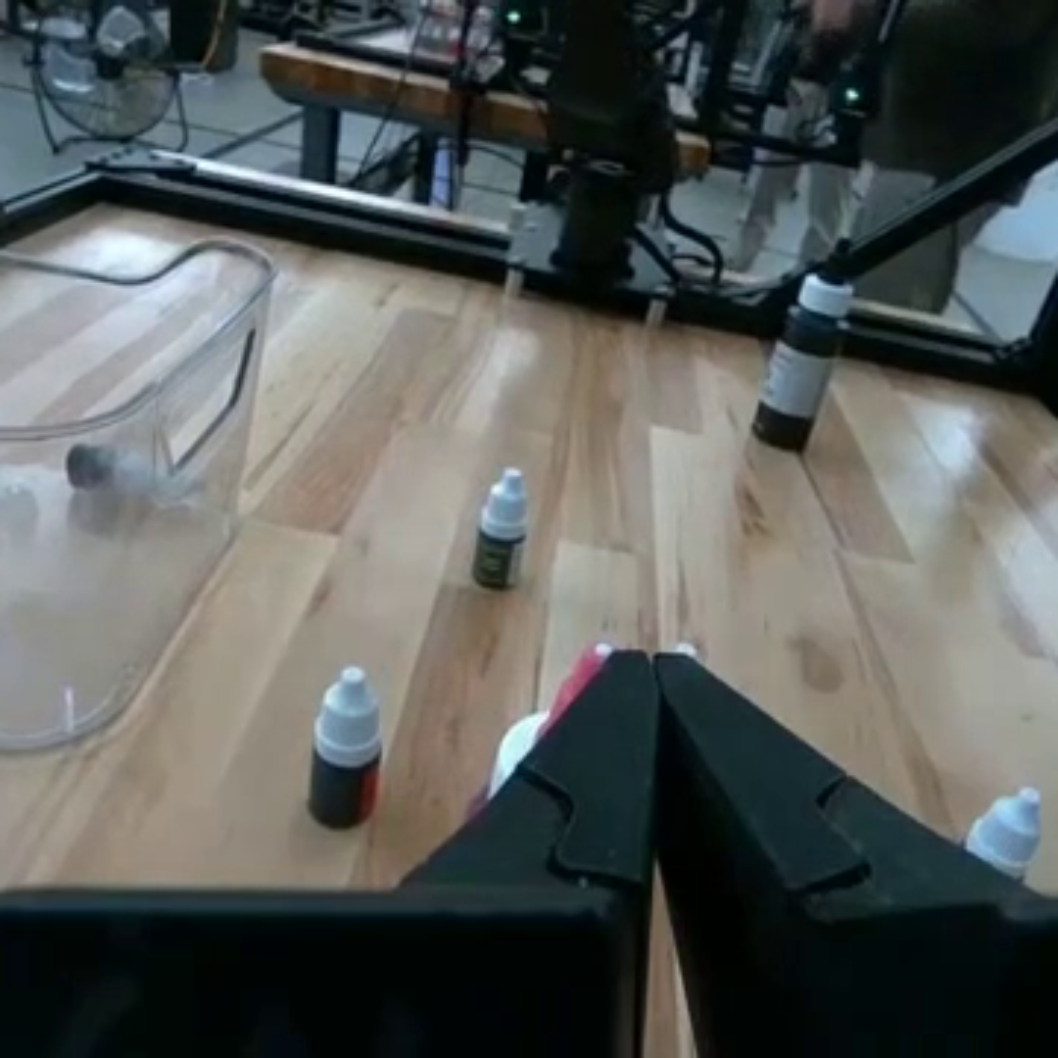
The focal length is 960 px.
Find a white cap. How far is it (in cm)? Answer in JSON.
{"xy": [351, 709], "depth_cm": 24.9}
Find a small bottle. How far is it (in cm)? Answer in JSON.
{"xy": [345, 768], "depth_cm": 25.3}
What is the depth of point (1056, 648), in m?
0.421
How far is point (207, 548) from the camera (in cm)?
34.7
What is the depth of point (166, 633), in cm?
31.6
